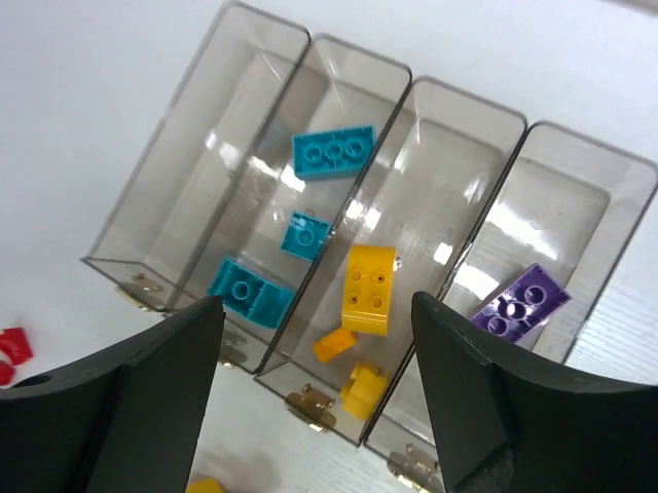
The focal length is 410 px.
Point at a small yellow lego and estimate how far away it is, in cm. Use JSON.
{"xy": [368, 279], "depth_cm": 27.5}
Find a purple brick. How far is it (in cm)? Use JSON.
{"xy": [533, 297], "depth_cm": 27.0}
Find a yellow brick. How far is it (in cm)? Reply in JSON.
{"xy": [341, 339], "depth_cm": 30.2}
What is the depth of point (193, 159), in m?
0.356
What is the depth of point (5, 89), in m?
0.418
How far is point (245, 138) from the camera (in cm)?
35.2
